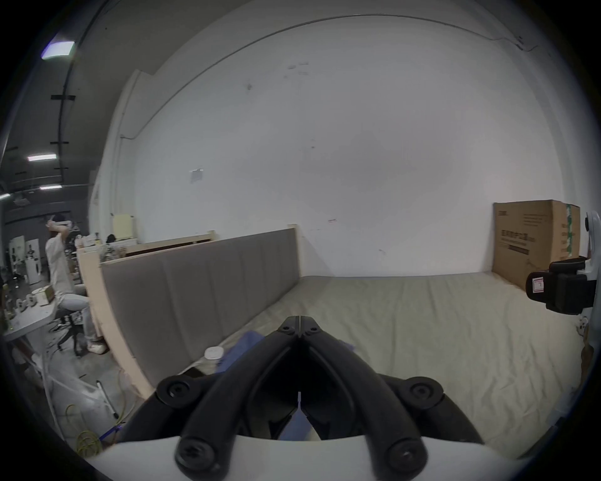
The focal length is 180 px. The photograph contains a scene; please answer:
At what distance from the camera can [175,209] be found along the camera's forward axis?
5.881ft

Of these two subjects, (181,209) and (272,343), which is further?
(181,209)

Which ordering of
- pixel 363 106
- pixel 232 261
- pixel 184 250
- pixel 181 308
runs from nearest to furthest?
pixel 181 308 < pixel 184 250 < pixel 232 261 < pixel 363 106

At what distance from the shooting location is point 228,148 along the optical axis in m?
1.412

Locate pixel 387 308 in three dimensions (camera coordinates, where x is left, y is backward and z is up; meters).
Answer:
(-0.372, -0.678, -0.290)

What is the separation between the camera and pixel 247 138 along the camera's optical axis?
1.336 meters

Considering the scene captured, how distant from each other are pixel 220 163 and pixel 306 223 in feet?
3.320

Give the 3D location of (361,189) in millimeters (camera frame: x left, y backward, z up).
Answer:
(-402, -1103, 340)

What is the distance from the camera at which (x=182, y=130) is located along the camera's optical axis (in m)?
1.643

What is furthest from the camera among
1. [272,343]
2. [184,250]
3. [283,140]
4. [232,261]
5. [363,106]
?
[283,140]

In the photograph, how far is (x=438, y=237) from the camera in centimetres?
95.0

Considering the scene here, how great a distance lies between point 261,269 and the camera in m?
0.809

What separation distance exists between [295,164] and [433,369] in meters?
1.352

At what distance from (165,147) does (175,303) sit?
2.580 m

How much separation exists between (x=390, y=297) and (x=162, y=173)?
113.03 inches

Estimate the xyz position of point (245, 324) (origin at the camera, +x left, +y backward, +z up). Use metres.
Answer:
(0.228, -0.656, -0.342)

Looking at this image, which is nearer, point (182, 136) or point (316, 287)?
point (316, 287)

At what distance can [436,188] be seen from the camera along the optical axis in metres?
0.914

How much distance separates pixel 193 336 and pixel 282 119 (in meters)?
1.501

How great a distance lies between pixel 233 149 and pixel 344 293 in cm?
147.7

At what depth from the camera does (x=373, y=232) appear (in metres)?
1.114

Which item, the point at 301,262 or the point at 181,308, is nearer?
the point at 181,308

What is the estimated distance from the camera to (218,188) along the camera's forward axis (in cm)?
150.6
